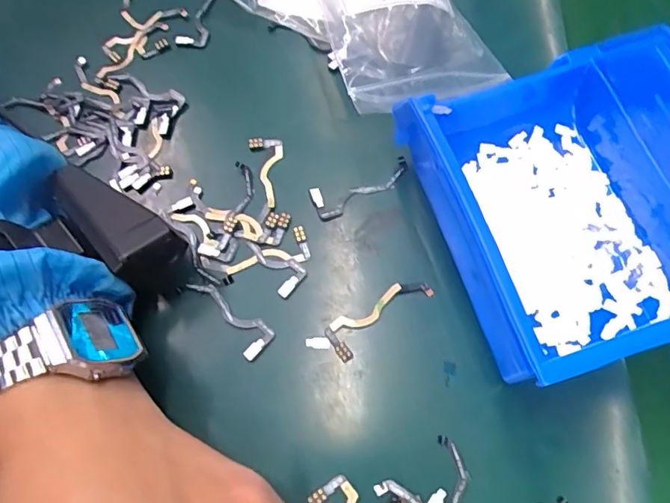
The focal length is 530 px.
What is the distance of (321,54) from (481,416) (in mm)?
216

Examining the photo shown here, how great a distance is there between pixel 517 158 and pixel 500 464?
148 mm

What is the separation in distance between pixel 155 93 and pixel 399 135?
0.14 m

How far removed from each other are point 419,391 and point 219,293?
10.5 cm

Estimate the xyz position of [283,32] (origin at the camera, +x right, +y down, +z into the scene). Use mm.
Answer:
(-31, -131, 320)

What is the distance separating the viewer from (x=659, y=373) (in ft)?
0.77

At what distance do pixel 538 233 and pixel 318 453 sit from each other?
0.474 feet

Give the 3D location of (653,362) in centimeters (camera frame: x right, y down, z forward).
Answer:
(14.0, 4.9, 23.5)

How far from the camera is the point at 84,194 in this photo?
245 mm

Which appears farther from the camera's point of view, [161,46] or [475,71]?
[161,46]

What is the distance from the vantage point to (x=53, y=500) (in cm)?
16.2

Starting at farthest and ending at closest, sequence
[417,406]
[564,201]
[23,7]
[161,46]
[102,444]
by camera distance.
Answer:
[23,7]
[161,46]
[564,201]
[417,406]
[102,444]

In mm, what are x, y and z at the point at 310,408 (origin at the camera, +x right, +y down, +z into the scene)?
(-11, 70, 240)

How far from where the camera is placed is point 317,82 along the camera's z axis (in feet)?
1.01

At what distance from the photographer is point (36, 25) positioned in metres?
0.76

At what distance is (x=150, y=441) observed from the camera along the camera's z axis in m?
0.19

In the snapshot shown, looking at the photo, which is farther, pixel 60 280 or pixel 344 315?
pixel 344 315

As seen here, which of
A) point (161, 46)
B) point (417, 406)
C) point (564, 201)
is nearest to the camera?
point (417, 406)

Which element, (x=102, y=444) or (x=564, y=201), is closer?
(x=102, y=444)

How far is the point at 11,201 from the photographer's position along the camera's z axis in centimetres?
23.5

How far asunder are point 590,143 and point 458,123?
72 millimetres

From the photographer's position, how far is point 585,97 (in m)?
0.27

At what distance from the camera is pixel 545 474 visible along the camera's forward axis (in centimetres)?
22.1
